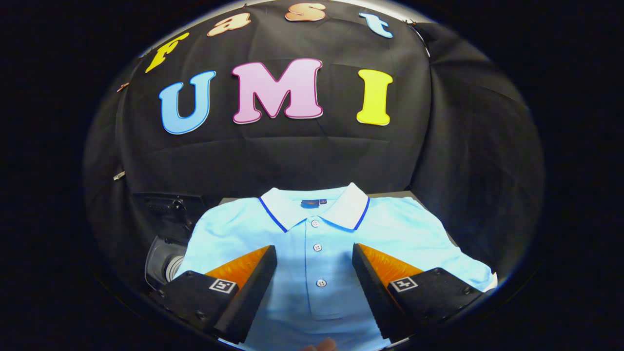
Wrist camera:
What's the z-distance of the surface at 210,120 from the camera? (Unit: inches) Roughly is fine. 20 inches.
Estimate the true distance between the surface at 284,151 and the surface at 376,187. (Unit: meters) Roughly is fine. 0.48 meters.
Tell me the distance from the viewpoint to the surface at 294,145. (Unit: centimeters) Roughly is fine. 62 centimeters.
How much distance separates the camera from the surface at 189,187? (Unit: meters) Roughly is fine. 0.63 meters.
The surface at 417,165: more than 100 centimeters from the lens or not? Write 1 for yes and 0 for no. 0
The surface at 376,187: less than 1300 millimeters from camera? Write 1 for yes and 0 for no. 1
